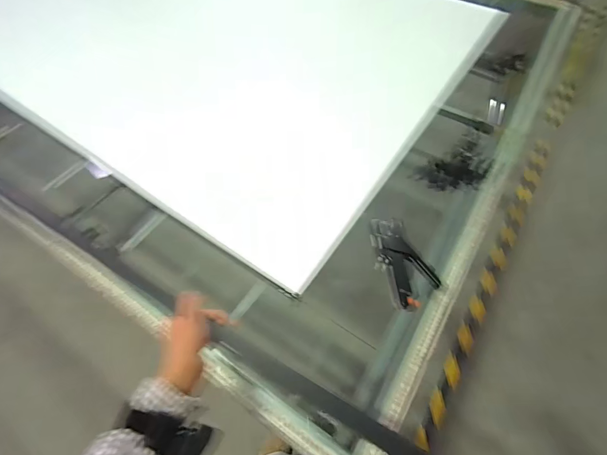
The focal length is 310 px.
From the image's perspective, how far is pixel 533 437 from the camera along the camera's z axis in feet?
3.388

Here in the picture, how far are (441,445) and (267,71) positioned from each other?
71.19 inches

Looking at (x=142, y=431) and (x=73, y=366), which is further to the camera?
(x=73, y=366)

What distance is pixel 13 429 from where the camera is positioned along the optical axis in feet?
4.138

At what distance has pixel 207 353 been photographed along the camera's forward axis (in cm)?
52.0

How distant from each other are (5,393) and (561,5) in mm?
2537

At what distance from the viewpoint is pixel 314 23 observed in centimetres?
151.7

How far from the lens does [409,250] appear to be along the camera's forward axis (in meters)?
0.587

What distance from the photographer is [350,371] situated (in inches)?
46.94

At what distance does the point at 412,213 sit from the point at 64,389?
1705 mm

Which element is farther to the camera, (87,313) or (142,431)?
(87,313)

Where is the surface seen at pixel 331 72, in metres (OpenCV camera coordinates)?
(0.140, -0.770, 1.544)

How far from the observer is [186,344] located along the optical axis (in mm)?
397

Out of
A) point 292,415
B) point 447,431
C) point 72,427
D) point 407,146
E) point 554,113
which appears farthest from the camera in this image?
point 554,113

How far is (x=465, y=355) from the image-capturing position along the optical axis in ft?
4.018

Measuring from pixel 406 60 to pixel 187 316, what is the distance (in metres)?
1.373

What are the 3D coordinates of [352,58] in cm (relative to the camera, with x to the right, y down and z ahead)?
(23.5, -80.8, 148.7)

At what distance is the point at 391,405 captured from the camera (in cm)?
47.9

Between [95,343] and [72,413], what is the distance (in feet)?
0.918

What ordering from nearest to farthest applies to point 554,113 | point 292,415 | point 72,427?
point 292,415 → point 72,427 → point 554,113

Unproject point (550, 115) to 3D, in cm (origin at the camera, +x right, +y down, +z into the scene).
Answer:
(150.9, -68.3, 188.6)

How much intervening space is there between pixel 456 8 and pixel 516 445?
5.064 ft

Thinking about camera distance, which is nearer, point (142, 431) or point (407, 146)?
point (142, 431)
